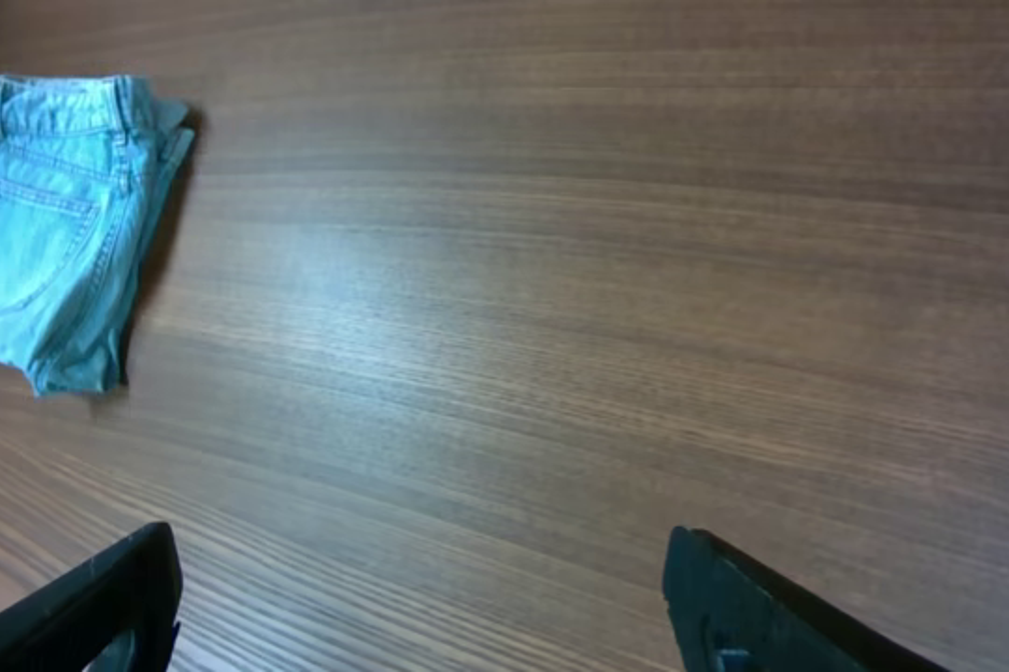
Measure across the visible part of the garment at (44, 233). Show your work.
Real size ≈ 25.5 cm
Opposite edges: (6, 363), (91, 79)
Apparent size = √((91 − 6)² + (363 − 79)²) = 296 px
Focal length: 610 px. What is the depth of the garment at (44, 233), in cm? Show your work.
Distance = focal length × real size / apparent size = 610 × 25.5 / 296 = 52.6 cm
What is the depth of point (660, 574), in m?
0.331
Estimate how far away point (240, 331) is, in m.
0.467
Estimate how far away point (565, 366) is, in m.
0.372
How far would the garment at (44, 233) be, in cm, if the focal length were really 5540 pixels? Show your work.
Distance = focal length × real size / apparent size = 5540 × 25.5 / 296 = 477.3 cm
